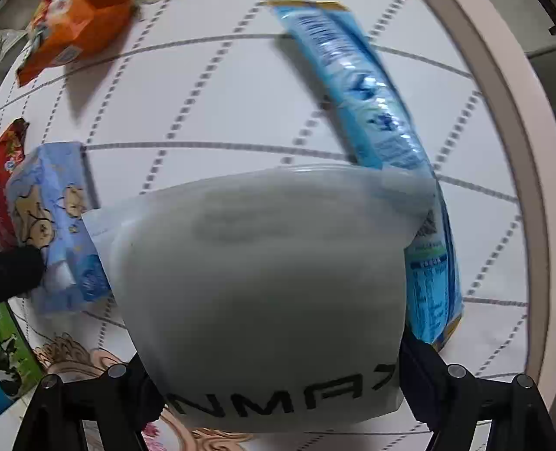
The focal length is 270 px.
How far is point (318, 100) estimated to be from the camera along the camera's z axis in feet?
0.380

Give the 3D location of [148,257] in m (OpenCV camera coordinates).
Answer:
(-0.034, 0.008, 0.065)

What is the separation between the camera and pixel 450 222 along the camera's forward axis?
115mm

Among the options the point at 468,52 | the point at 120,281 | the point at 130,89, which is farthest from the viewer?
the point at 130,89

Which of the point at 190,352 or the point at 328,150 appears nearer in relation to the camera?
the point at 190,352

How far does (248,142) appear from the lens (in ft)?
0.411

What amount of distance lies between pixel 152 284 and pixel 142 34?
16.0 centimetres

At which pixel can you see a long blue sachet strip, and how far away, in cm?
(371,131), 10.3 cm

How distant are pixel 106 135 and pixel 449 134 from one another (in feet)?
0.639

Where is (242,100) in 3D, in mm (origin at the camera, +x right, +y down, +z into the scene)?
(-18, -62, 122)

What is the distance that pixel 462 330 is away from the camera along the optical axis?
0.401 ft

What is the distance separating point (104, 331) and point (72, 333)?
56 millimetres

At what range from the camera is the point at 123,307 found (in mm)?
66

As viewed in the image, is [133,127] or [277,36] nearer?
[277,36]

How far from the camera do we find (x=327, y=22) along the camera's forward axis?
3.91 inches

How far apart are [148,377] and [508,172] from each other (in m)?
0.187

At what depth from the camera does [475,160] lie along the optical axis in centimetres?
10.6

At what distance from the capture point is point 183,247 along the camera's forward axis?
0.066 m
